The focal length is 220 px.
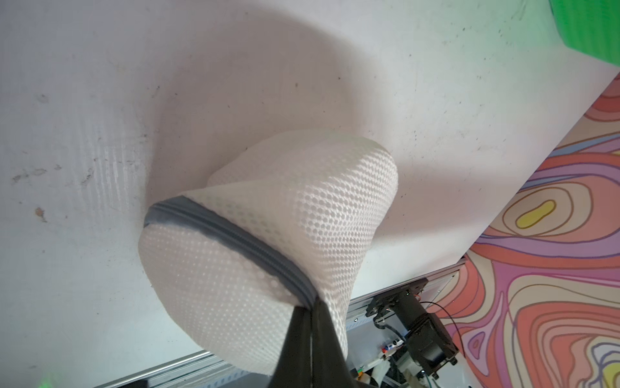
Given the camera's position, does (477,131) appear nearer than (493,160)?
Yes

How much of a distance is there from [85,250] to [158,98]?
11.9 cm

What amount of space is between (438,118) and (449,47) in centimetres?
6.8

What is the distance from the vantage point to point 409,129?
233mm

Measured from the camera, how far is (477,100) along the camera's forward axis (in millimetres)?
258

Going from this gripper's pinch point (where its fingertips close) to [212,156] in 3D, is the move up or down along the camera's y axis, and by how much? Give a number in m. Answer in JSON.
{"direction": "up", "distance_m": 0.074}

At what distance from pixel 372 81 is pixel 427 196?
0.220 metres

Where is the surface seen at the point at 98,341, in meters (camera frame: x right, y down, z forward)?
(-0.203, 0.135, 0.207)

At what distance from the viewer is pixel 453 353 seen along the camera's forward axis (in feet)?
1.373

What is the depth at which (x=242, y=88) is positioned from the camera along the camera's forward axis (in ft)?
0.464

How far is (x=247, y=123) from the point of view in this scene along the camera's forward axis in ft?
0.509

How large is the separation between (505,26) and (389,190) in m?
0.212

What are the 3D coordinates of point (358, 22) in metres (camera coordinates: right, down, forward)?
(0.033, -0.109, 0.150)

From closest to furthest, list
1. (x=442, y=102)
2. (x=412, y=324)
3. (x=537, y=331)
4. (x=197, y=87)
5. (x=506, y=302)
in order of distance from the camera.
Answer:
1. (x=197, y=87)
2. (x=442, y=102)
3. (x=412, y=324)
4. (x=537, y=331)
5. (x=506, y=302)

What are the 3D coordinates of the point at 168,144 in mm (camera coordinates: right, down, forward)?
(-93, -28, 140)

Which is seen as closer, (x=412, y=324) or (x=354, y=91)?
(x=354, y=91)

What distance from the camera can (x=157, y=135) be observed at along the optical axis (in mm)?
135

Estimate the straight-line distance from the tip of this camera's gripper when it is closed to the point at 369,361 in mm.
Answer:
991

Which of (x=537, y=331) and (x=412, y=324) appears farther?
(x=537, y=331)

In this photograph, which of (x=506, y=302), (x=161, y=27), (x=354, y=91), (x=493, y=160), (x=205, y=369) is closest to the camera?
(x=161, y=27)

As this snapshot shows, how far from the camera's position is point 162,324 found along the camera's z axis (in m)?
0.232

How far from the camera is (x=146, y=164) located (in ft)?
0.464

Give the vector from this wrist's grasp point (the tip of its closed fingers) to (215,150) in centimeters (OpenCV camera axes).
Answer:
(-6.9, -7.8, 6.0)

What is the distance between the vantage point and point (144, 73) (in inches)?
4.59

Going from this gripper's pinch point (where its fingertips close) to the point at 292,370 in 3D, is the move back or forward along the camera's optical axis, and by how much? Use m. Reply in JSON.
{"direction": "back", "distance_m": 0.035}

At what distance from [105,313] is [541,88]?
1.896ft

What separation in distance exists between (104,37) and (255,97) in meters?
0.076
